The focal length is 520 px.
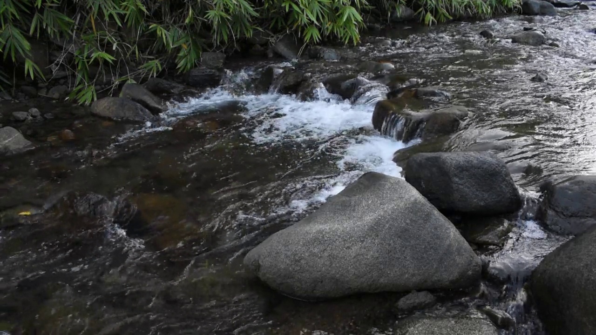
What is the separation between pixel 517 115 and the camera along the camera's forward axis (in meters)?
6.64

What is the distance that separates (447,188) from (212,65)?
5.63m

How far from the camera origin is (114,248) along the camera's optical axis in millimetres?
4621

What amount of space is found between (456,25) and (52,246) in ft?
32.9

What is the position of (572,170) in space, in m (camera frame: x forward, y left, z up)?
(5.14, -2.71, -0.03)

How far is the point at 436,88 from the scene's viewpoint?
24.9 feet

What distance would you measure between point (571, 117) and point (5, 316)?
644cm

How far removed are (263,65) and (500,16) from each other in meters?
6.71

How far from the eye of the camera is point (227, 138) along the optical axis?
6.86 metres

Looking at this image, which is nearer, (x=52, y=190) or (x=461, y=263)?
(x=461, y=263)

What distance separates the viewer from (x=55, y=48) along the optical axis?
8.31 metres

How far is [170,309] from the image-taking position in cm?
390

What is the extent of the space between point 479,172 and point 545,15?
968 centimetres

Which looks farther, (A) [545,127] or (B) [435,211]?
(A) [545,127]

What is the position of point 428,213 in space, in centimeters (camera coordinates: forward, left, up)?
(412, -103, -37)

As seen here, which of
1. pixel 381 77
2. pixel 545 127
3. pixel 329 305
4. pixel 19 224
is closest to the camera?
pixel 329 305

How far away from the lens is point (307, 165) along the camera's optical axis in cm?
602

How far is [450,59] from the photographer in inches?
363

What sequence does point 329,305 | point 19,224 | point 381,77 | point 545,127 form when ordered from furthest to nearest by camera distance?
point 381,77, point 545,127, point 19,224, point 329,305

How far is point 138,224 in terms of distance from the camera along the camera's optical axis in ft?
16.3

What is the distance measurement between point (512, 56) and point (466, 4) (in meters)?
3.32

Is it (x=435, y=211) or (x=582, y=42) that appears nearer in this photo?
(x=435, y=211)

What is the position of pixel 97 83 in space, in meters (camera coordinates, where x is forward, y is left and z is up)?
(8.44, 3.26, 1.36)
